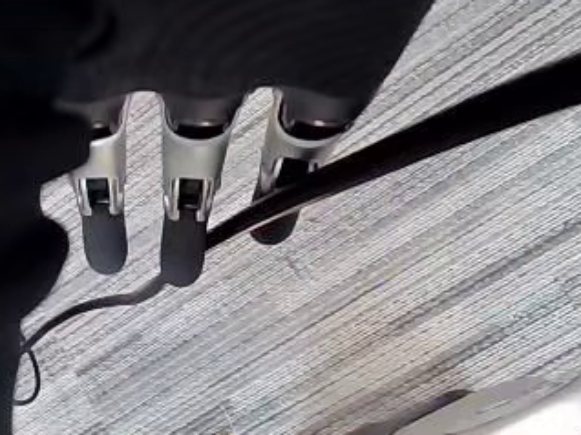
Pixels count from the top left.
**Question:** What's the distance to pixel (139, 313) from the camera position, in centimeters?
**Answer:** 59.4 cm

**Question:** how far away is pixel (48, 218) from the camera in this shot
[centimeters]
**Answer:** 6.1 cm

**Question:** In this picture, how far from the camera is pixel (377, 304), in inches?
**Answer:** 23.2 in

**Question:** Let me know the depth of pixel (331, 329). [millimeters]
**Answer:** 582 mm

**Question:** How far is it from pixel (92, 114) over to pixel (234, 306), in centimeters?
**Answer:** 52.5 cm

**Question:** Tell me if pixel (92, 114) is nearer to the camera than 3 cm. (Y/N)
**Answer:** N

